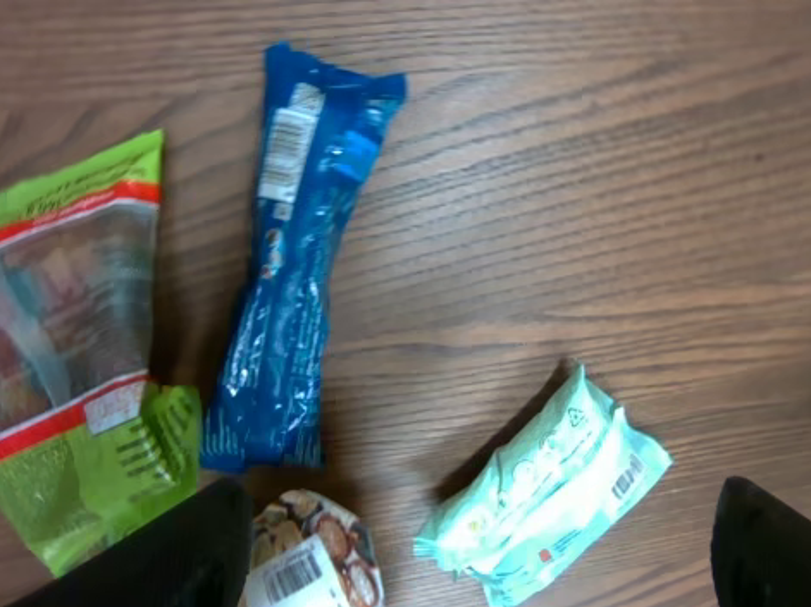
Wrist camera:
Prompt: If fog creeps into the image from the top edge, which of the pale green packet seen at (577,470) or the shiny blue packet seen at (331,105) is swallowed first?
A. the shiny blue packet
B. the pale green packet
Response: A

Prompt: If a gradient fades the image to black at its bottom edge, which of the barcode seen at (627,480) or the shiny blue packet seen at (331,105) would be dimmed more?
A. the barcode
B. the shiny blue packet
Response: A

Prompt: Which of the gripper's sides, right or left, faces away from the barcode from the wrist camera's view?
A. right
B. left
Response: B

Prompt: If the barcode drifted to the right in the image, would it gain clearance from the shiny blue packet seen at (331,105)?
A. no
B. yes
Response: B

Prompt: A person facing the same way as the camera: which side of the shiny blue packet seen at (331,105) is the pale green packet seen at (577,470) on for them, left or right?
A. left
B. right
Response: B

